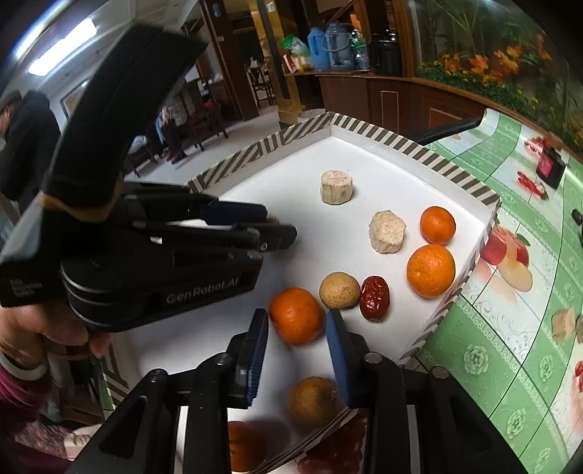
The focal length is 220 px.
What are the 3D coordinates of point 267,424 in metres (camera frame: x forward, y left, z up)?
(0.105, 0.015, -0.097)

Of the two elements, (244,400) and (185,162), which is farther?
(185,162)

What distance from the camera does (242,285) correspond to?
9.9cm

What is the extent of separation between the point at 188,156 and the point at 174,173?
46.2 centimetres

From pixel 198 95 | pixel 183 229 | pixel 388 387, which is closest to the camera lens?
pixel 388 387

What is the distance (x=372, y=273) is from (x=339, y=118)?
0.202 m

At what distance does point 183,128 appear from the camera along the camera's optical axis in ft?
7.570

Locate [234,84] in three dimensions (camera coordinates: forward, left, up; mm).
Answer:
(2534, 883, 2616)

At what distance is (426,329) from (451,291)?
0.036 m

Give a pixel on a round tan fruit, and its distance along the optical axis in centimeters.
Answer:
(339, 291), 12.7 centimeters

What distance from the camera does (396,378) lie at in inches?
2.53

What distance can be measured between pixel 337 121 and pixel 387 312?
0.764ft

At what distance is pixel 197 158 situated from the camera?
7.958 ft

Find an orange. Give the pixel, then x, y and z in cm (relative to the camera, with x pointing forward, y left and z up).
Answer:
(296, 315), at (11.6, -0.2, -3.0)

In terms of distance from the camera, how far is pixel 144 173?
2791 mm

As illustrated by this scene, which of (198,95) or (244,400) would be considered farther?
(198,95)

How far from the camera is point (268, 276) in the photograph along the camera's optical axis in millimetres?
165

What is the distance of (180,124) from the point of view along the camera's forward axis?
2205 mm

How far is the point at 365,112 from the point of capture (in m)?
1.096
